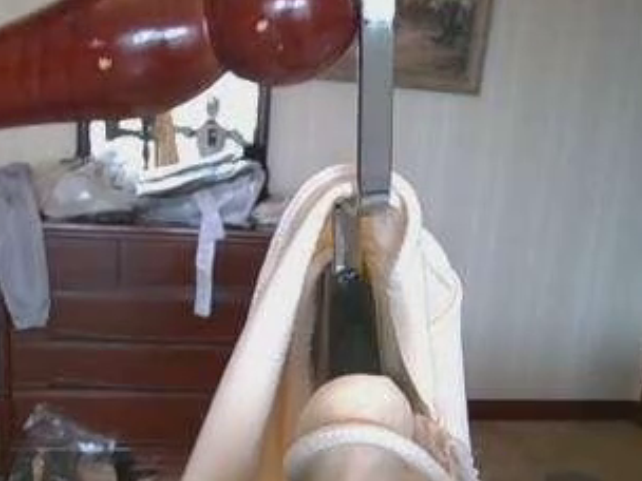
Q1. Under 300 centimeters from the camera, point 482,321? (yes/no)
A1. no

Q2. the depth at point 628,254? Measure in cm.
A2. 368.6 centimeters

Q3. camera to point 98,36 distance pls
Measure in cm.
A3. 18.2 centimeters

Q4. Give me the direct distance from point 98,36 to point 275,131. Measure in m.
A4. 3.126 meters

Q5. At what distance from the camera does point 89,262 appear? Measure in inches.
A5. 108.7 inches

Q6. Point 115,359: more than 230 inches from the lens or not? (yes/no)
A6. no

